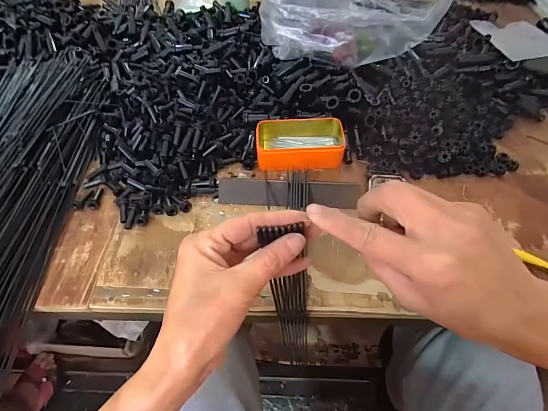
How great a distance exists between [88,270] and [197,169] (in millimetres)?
218

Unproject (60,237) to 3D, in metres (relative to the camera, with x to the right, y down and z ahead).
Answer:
(-0.313, 0.046, 0.484)

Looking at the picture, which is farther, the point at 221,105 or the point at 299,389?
the point at 299,389

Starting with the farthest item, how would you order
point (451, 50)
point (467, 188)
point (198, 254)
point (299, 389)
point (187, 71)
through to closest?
1. point (299, 389)
2. point (451, 50)
3. point (187, 71)
4. point (467, 188)
5. point (198, 254)

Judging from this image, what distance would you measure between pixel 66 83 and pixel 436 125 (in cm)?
64.9

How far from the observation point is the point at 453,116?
54.7 centimetres

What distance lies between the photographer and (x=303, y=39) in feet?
1.825

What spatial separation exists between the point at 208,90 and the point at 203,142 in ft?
0.335

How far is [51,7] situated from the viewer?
30.41 inches

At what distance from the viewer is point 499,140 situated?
0.582m

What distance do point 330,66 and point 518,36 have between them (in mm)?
437

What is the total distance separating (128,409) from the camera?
0.211 metres

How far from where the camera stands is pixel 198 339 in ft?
0.678

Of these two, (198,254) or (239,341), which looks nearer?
(198,254)

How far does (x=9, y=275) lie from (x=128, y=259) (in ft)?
0.470

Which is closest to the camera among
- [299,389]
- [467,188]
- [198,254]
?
[198,254]

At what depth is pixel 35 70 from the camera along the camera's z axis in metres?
0.635

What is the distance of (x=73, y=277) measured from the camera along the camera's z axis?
0.449m

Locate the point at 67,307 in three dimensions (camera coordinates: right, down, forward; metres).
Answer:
(-0.267, 0.132, 0.428)

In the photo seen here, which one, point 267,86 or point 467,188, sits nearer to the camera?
point 467,188

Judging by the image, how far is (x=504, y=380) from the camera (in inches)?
16.03

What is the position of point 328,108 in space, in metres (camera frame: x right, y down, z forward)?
(0.094, -0.168, 0.571)

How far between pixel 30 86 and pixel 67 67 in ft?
0.239
